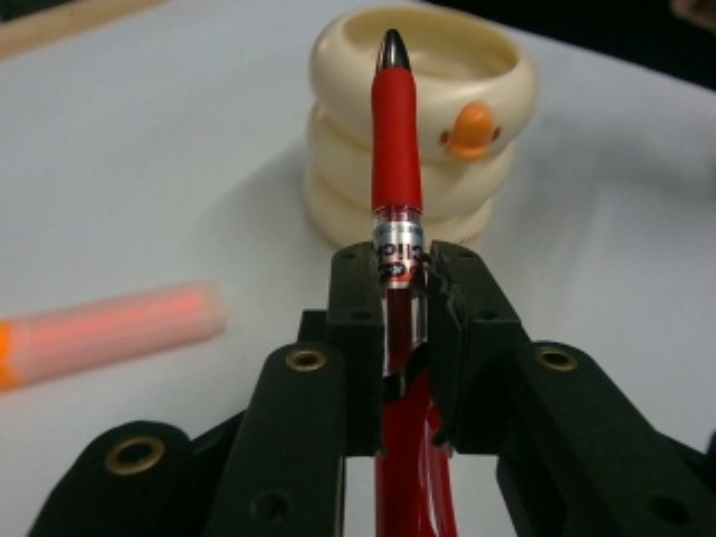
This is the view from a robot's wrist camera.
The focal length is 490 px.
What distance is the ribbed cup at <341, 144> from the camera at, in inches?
Its depth is about 8.4 in.
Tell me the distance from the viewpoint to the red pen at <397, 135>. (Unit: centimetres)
It's roughly 10.3 cm from the lens.
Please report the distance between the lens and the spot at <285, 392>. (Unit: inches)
Estimated at 2.4 in.
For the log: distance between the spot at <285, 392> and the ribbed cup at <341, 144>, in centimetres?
Around 16.6 cm.
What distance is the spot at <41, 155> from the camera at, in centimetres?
That's 28.2 cm.
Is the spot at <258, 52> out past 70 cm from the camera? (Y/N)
N.
